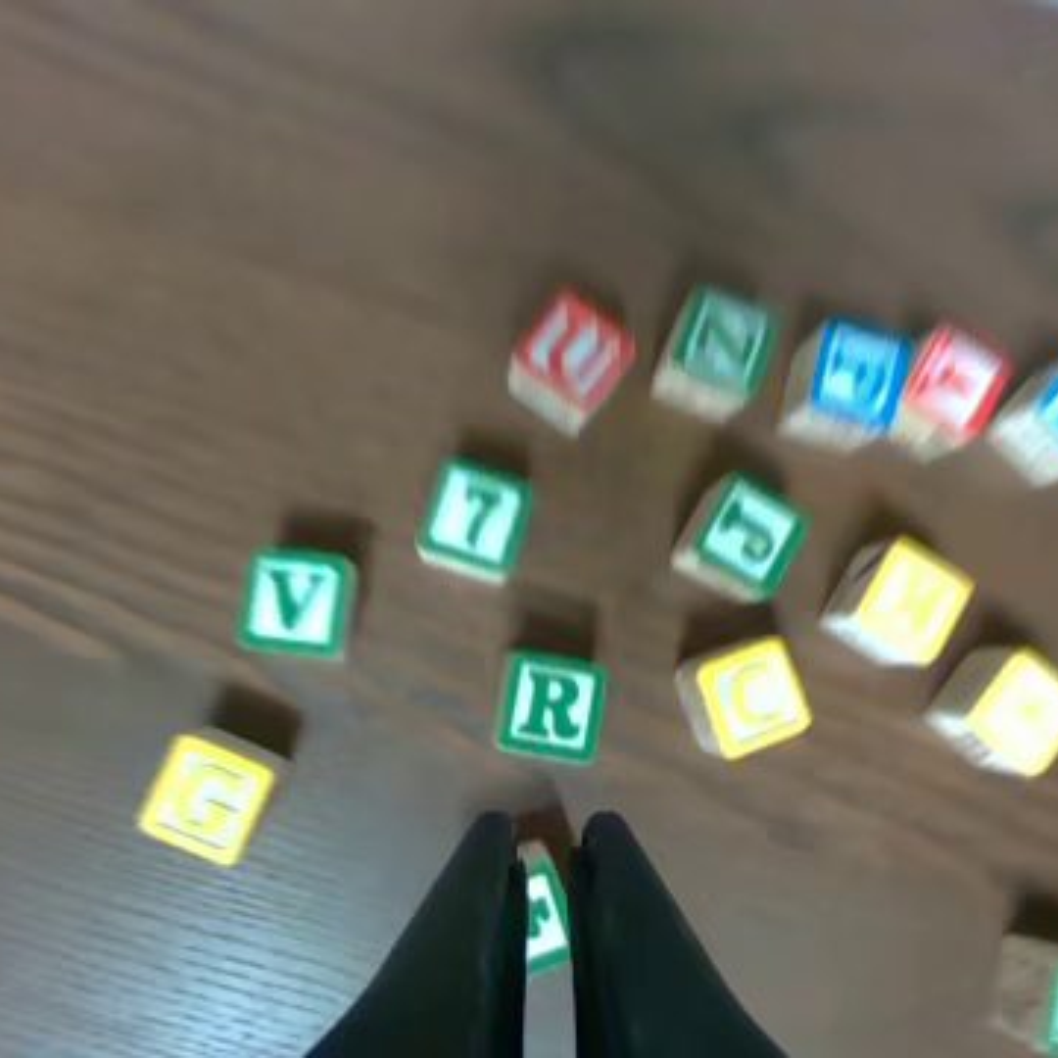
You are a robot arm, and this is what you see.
Q1. open gripper how much for the green-framed cube at (477, 524)?
A. 1.8 centimeters
B. 3.1 centimeters
A1. B

Q2. How about the green block at (301, 586), does it exceed 5 centimeters across?
A. Yes
B. No
A2. B

Q3. width of the yellow block at (216, 783)?
A. 1.4 centimeters
B. 6.6 centimeters
C. 3.1 centimeters
A3. C

Q4. Along the viewing direction, how far away is the yellow block at (216, 783)?
A. 14.5 centimeters
B. 27.8 centimeters
A4. B

